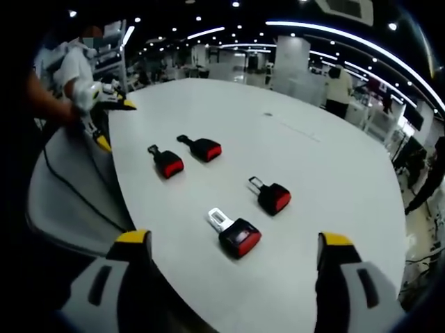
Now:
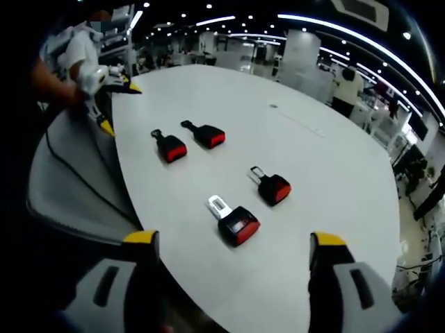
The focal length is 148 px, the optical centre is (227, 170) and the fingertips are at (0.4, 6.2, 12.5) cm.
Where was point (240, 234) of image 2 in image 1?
[241, 246]
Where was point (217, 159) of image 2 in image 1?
[214, 171]
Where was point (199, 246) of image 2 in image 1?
[201, 260]
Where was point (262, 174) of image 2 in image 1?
[261, 184]
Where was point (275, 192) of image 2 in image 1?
[275, 201]
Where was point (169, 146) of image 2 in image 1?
[166, 162]
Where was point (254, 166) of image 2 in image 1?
[252, 177]
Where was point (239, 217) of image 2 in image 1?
[240, 229]
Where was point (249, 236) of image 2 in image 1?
[251, 247]
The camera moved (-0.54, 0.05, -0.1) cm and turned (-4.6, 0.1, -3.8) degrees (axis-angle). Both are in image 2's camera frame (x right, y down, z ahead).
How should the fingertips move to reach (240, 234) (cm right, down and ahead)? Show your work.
In image 1: (241, 246)
Lens distortion: small
With the camera's turn undone = (241, 246) rotated by (4.6, -0.1, 3.8) degrees = (236, 232)
Disparity in x = 236 − 240 = -4 px, too small to triangulate
Depth by eye ≈ 19.0 cm
Right of the camera ≈ 1.8 cm
Down from the camera ≈ 9.0 cm
Offset = (right, down, depth) − fingertips = (1.8, 9.0, 19.0) − (0.4, 6.2, 12.5) = (1.4, 2.8, 6.5) cm
Between the fingers? no
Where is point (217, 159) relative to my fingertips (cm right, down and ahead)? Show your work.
In image 1: (214, 171)
Lens distortion: small
With the camera's turn undone = (214, 171) rotated by (4.6, -0.1, 3.8) degrees = (214, 158)
Disparity in x = 214 − 217 = -3 px, too small to triangulate
Depth by eye ≈ 32.3 cm
Right of the camera = (x − centre x) × depth / focal length = (217 − 227) × 32.3 / 148 = -2.2 cm
Down from the camera = (y − centre y) × depth / focal length = (159 − 170) × 32.3 / 148 = -2.4 cm
Offset = (right, down, depth) − fingertips = (-2.2, -2.4, 32.3) − (0.4, 6.2, 12.5) = (-2.6, -8.6, 19.8) cm
Between the fingers? no
